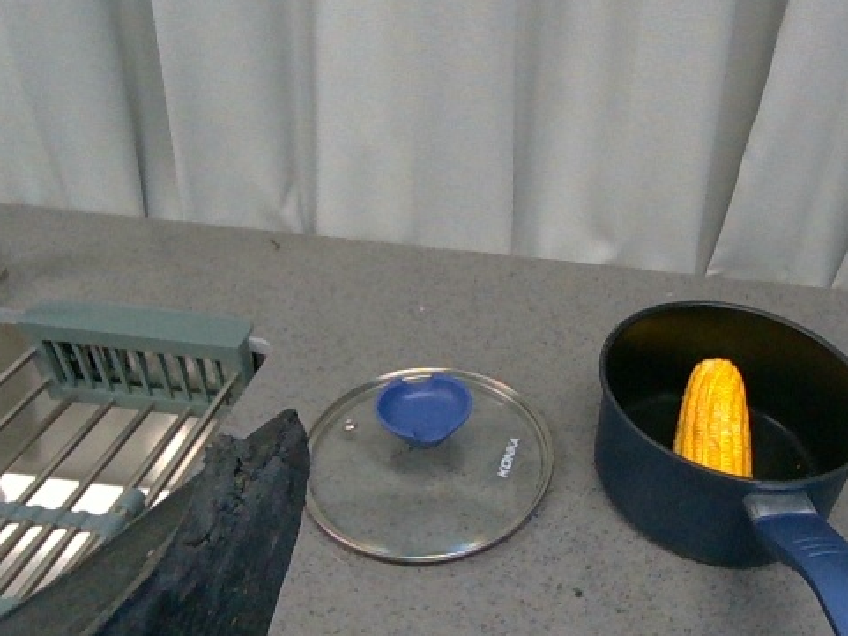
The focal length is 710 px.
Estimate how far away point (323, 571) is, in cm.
40.7
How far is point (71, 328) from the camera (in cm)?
58.9
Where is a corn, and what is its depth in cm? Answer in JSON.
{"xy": [713, 430], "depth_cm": 42.6}
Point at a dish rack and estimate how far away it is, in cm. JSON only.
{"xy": [90, 428], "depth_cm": 57.9}
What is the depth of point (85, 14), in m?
0.633
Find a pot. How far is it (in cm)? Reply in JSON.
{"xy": [815, 420], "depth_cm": 48.7}
